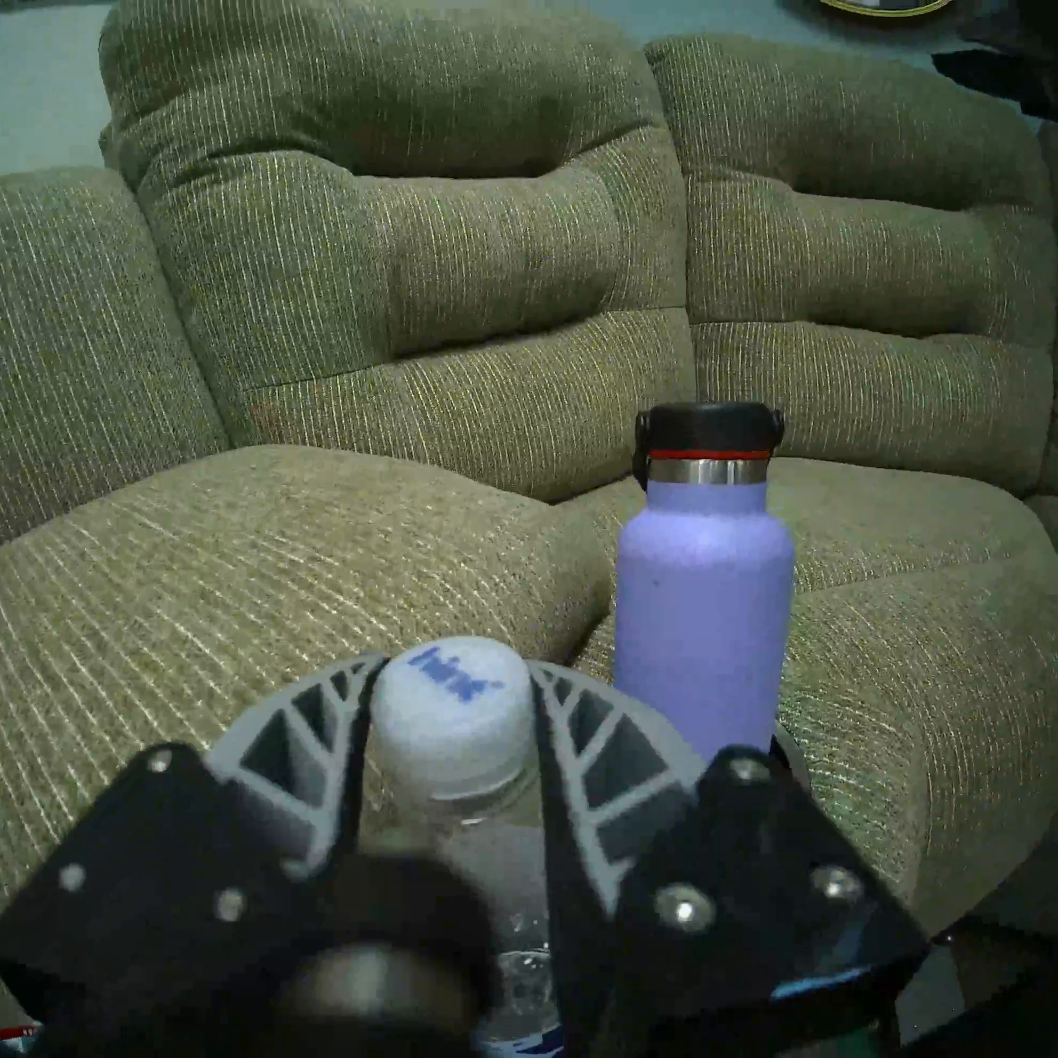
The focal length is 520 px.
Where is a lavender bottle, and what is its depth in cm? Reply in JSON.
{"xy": [705, 560], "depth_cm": 18.8}
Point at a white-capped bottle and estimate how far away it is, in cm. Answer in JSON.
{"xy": [454, 718], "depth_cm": 10.4}
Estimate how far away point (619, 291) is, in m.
0.638
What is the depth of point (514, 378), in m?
0.597
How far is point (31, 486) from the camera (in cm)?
39.8
